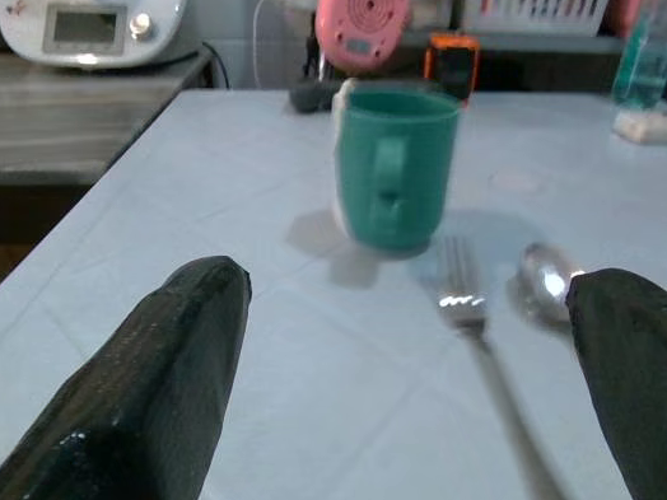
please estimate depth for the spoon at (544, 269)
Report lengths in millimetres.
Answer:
291mm.
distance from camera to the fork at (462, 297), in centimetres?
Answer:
29.3cm.
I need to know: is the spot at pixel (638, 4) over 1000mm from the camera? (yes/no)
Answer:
No.
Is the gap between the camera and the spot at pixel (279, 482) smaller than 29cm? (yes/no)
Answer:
Yes.
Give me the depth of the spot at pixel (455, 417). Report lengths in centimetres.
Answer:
22.4cm.
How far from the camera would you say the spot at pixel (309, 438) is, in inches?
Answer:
8.4in.
